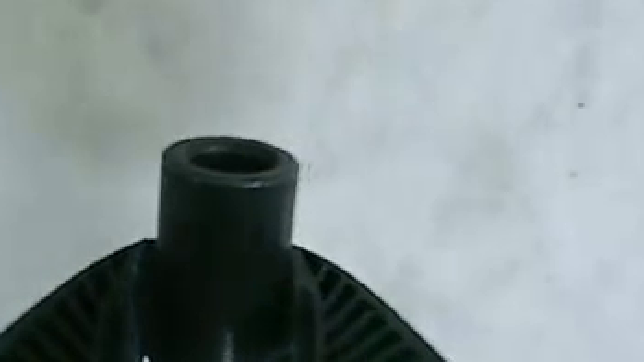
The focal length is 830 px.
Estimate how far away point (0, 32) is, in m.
0.141
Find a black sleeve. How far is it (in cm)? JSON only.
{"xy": [227, 191], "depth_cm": 11.1}
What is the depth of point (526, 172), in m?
0.149
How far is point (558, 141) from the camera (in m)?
0.147
